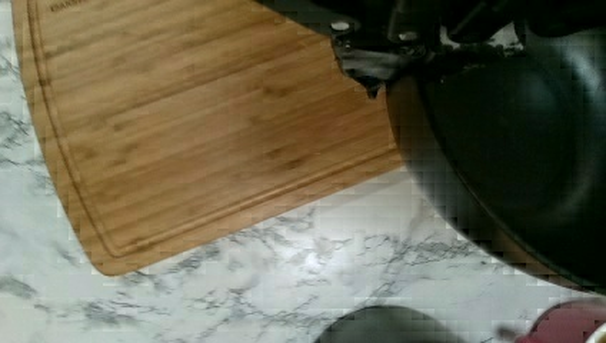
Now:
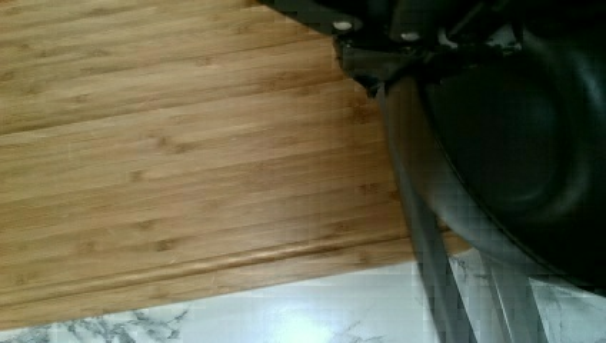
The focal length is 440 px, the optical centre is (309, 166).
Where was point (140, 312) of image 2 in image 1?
[281, 216]
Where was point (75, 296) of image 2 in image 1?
[236, 214]
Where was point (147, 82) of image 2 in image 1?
[240, 45]
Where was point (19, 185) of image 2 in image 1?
[165, 144]
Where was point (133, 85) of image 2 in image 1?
[229, 49]
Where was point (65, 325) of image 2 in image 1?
[227, 238]
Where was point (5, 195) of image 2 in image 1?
[156, 154]
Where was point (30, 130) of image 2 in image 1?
[158, 101]
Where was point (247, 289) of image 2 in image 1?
[358, 183]
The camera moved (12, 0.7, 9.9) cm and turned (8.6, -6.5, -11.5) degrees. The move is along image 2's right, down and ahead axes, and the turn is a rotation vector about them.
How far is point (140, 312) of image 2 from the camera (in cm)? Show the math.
In image 1: (281, 216)
Lens distortion: small
Corrected for the turn = (281, 216) rotated by (-8.6, 6.5, 11.5) degrees = (314, 282)
Disparity in x = 314 - 140 = 174 px
Pixels from centre = 314 - 309 = 5 px
Depth = (focal length * move right - pixels from centre * move ahead) / disparity = (440 * 12 - 5 * 9.9) / 174 = (5280 - 49.5) / 174 = 5230.5 / 174 = 30.1 cm
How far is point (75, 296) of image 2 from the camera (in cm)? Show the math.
In image 1: (236, 214)
Lens distortion: small
Corrected for the turn = (236, 214) rotated by (-8.6, 6.5, 11.5) degrees = (270, 270)
Disparity in x = 270 - 75 = 195 px
Pixels from centre = 270 - 309 = -39 px
Depth = (focal length * move right - pixels from centre * move ahead) / disparity = (440 * 12 - (-39) * 9.9) / 195 = (5280 - (-386.1)) / 195 = 5666.1 / 195 = 29.1 cm
